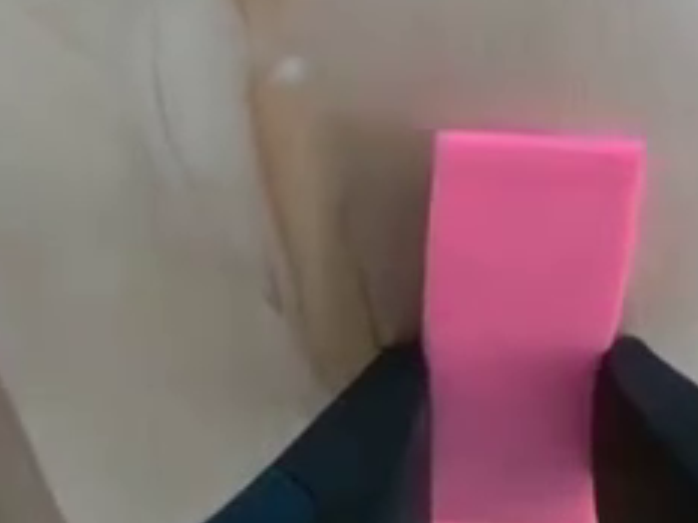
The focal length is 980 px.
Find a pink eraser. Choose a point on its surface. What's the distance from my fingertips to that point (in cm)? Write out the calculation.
Where the fingertips would meet: at (521, 382), depth: about 10.9 cm
Pink eraser: at (537, 193), depth: about 9.4 cm
Forward = object depth - fingertip depth = 9.4 - 10.9 = -1.5 cm
Right of the fingertips: about 0.0 cm
Down from the fingertips: about -2.1 cm
Total distance = sqrt(forward^2 + right^2 + down^2) = sqrt((-1.5)^2 + 0.0^2 + (-2.1)^2) = 2.6 cm
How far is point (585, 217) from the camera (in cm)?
9.5
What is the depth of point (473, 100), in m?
0.095
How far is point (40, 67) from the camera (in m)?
0.094
